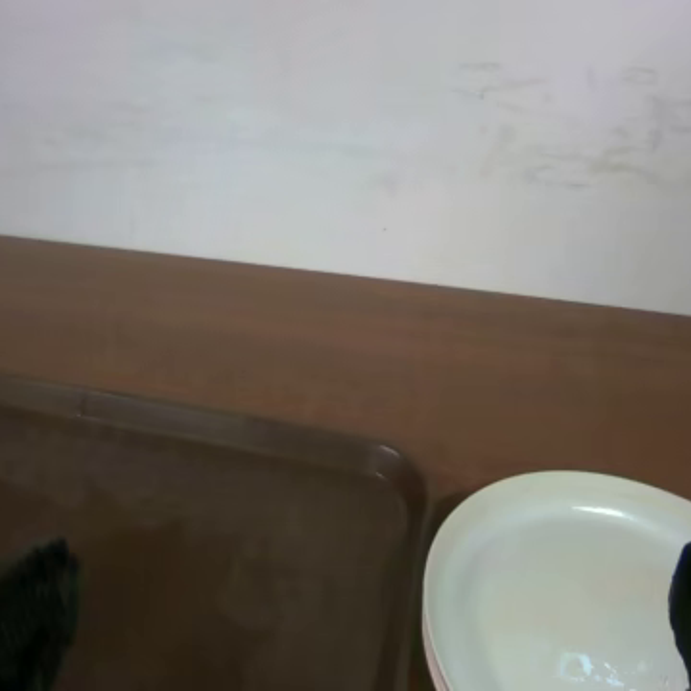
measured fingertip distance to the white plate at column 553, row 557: 25.3 centimeters.
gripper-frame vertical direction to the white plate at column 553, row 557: Down.
